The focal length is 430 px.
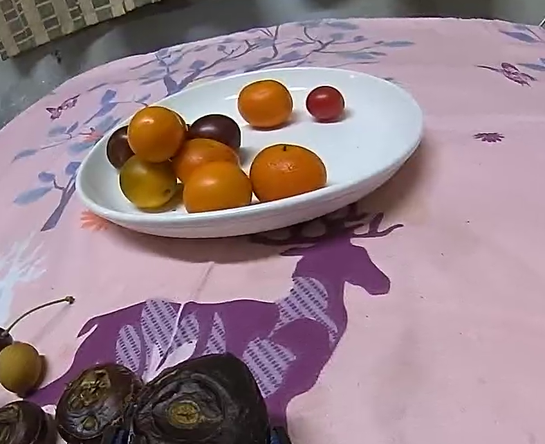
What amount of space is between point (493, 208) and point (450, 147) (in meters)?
0.078

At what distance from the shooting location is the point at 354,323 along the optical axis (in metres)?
0.184

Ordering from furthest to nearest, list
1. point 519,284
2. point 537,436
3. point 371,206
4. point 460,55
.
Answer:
point 460,55 > point 371,206 > point 519,284 > point 537,436

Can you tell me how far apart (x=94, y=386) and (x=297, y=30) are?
1.955 ft

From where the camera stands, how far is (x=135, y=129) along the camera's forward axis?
0.836 ft

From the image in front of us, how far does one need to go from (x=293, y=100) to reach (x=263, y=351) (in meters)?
0.267

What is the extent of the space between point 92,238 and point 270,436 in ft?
0.713

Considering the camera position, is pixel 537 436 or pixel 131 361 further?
pixel 131 361

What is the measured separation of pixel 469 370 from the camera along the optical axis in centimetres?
15.4

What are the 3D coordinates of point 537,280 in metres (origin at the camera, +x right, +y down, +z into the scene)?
(0.133, 0.019, 0.182)

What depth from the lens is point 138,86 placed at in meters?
0.542

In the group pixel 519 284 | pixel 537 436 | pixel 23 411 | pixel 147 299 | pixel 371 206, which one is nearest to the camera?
pixel 537 436

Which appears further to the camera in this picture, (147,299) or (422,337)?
(147,299)

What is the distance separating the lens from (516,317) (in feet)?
0.554

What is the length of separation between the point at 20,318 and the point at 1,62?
1472 mm

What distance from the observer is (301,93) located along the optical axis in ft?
1.270

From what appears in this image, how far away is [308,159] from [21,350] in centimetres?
18.5

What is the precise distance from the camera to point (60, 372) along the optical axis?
19.1 centimetres

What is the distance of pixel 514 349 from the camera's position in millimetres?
157

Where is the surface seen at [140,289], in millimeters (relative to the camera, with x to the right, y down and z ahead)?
(-74, 37, 227)

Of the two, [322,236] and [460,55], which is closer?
[322,236]

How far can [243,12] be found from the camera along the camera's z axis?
106.9 centimetres

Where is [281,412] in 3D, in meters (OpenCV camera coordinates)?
(0.005, 0.073, 0.155)
